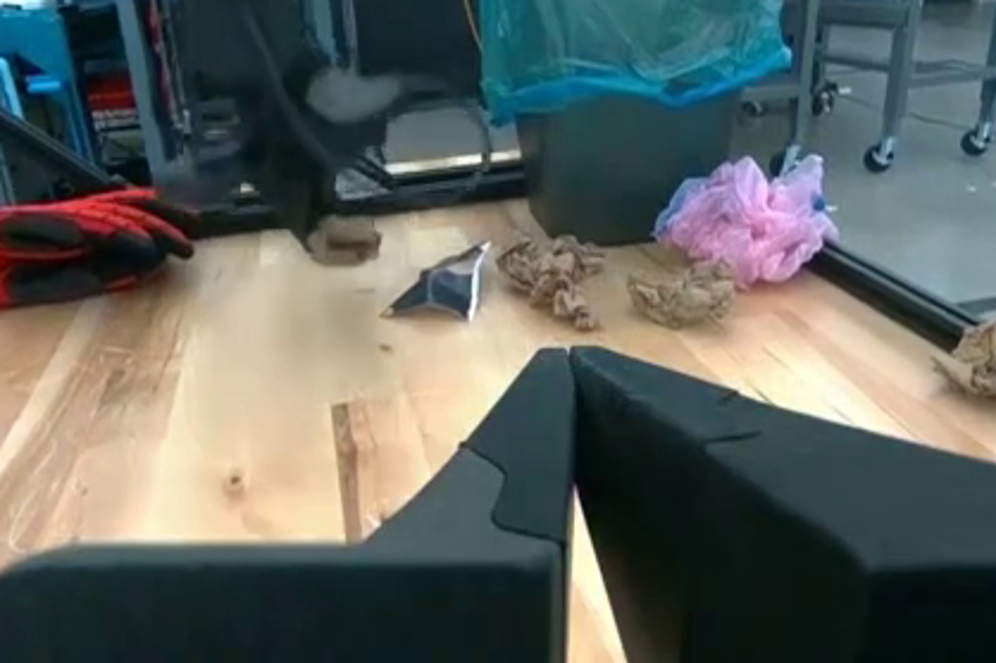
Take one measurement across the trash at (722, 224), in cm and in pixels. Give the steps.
True span ≈ 12.7 cm
Edges: (656, 233), (826, 211)
Span in pixels = √((826 - 656)² + (233 - 211)²) = 171 px
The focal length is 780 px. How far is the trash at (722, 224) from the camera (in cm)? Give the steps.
Depth = focal length · true span / span in pixels = 780 · 12.7 / 171 = 57.9 cm
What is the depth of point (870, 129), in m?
3.757
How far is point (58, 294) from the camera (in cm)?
59.3
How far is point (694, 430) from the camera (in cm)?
6.8
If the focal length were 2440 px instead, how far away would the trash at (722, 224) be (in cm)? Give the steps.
Depth = focal length · true span / span in pixels = 2440 · 12.7 / 171 = 181.2 cm
